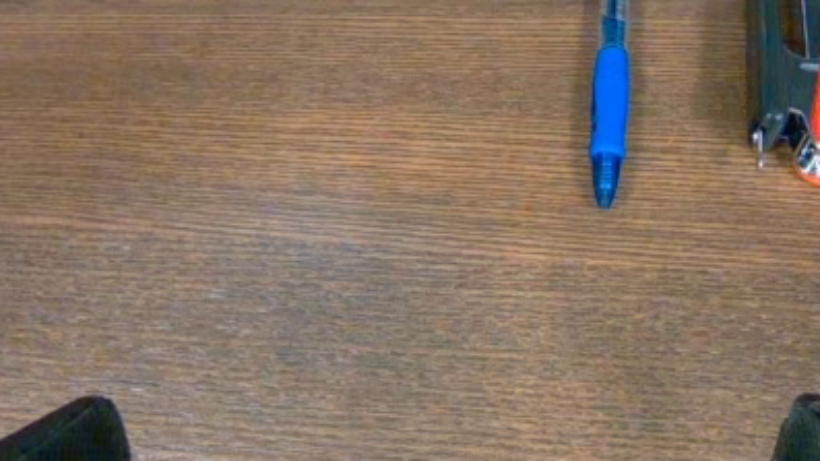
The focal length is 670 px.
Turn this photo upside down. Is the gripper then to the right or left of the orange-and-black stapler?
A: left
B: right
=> B
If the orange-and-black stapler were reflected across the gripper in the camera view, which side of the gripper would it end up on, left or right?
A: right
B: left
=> B
